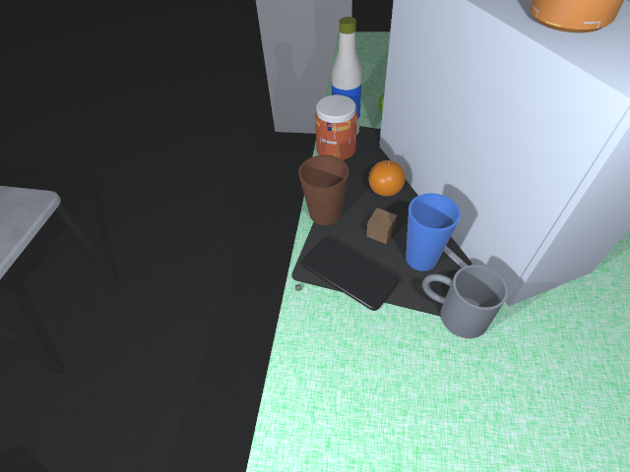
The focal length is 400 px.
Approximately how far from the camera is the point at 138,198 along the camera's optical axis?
1.893 m

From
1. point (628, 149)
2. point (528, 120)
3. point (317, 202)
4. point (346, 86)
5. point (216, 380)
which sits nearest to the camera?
point (628, 149)

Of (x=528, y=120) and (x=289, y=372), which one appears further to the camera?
(x=289, y=372)

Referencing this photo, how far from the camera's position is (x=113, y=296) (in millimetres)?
1551

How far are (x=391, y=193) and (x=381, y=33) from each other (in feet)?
2.256

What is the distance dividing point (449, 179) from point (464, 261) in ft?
0.441

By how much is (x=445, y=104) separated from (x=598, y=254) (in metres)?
0.305

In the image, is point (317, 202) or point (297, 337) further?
point (317, 202)

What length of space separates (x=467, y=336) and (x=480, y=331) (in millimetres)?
20

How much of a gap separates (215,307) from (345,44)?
1.079 meters

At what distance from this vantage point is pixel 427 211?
61.2 cm

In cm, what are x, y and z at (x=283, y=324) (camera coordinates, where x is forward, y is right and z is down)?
(59.5, -4.8, 13.1)

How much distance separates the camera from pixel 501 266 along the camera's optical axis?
577 millimetres

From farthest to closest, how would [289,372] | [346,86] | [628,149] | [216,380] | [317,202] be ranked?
1. [216,380]
2. [346,86]
3. [317,202]
4. [289,372]
5. [628,149]

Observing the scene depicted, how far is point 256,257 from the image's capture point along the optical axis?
164.0cm

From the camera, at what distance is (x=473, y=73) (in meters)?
0.506

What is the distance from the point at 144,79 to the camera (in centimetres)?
259.3

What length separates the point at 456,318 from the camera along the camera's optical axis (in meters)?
0.543

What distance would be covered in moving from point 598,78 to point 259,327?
1.263 m

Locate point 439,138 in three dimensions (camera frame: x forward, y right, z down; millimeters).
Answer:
(623, 194, -153)

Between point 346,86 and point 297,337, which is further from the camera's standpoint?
point 346,86

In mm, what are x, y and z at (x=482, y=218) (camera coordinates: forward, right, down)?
(583, 245, -25)

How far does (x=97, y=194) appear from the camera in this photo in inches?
75.70
